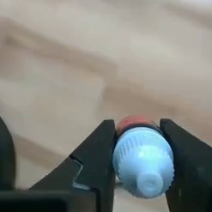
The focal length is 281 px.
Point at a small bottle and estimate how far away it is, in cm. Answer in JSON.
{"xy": [140, 160], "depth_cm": 7.2}
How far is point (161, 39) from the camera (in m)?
0.27
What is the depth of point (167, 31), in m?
0.27
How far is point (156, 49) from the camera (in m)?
0.27
